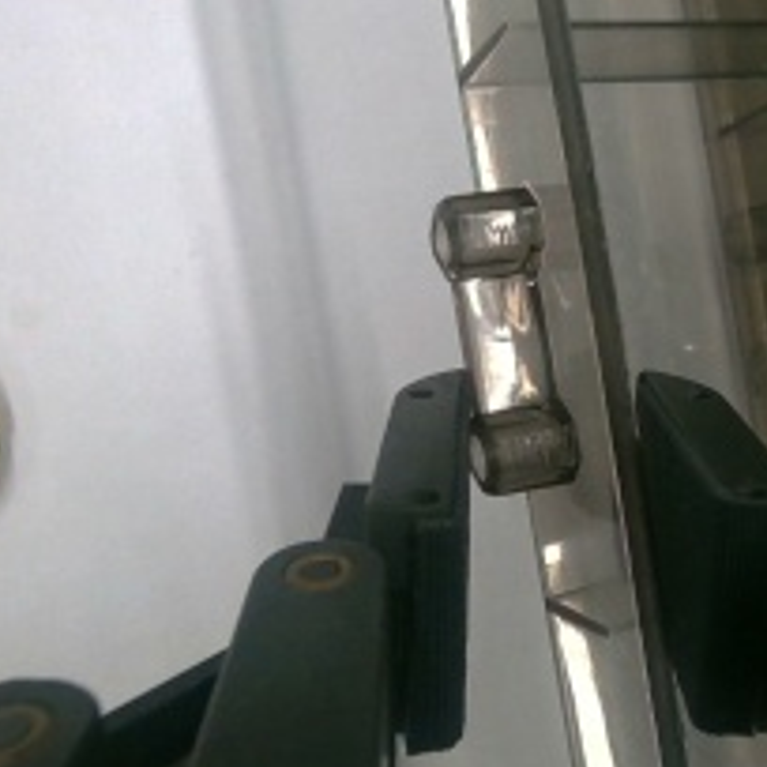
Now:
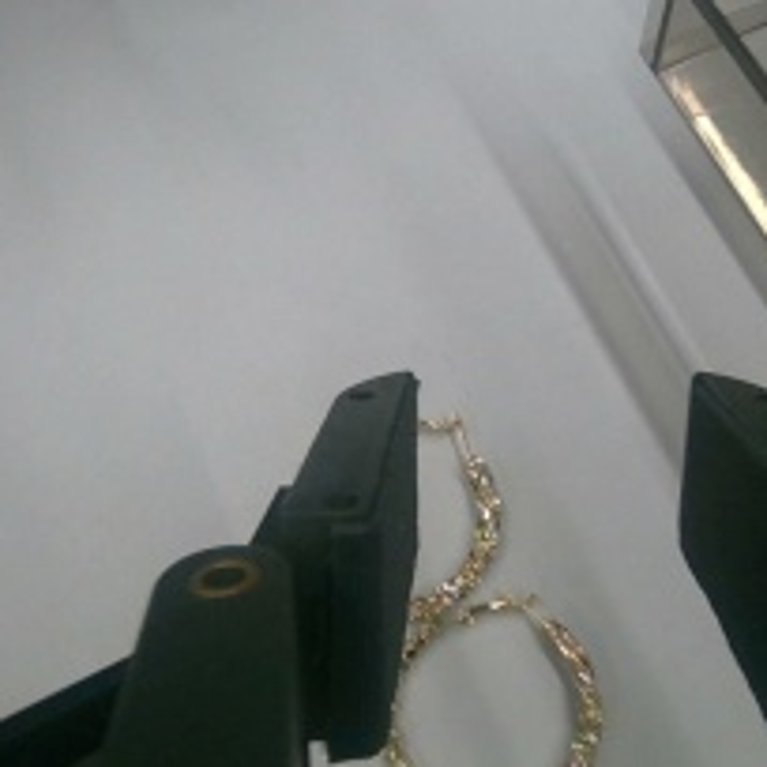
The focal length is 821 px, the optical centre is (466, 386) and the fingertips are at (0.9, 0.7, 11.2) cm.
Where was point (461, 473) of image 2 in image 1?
out of view
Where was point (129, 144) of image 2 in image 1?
out of view
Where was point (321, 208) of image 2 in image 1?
out of view
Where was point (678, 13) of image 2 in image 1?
out of view
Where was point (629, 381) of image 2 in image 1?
[211, 83]
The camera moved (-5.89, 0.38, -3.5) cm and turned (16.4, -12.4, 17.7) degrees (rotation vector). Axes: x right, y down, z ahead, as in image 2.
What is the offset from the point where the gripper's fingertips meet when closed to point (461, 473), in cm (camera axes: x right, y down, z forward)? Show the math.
In image 1: out of view, so can't triangulate
Depth ≈ 17.8 cm
Right of the camera = (x - centre x) * depth / focal length = (461 - 466) * 17.8 / 821 = -0.1 cm
Down from the camera = (y - centre y) * depth / focal length = (473 - 386) * 17.8 / 821 = 1.9 cm
From the fingertips = (right, down, depth) - fingertips = (-0.1, 1.9, 17.8) - (0.9, 0.7, 11.2) = (-1.0, 1.2, 6.6) cm
Would the fingertips close on that exact spot? no
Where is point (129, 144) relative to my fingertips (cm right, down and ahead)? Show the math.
In image 1: out of view, so can't triangulate
Depth ≈ 20.4 cm
Right of the camera = (x - centre x) * depth / focal length = (129 - 466) * 20.4 / 821 = -8.4 cm
Down from the camera = (y - centre y) * depth / focal length = (144 - 386) * 20.4 / 821 = -6.0 cm
From the fingertips = (right, down, depth) - fingertips = (-8.4, -6.0, 20.4) - (0.9, 0.7, 11.2) = (-9.3, -6.7, 9.2) cm
Would the fingertips close on that exact spot? no
